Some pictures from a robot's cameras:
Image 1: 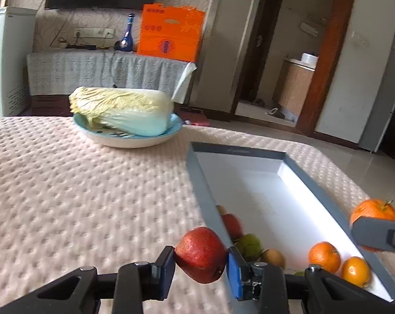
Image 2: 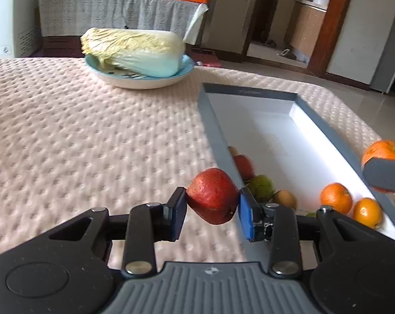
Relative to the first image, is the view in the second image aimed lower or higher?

lower

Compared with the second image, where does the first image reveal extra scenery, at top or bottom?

top

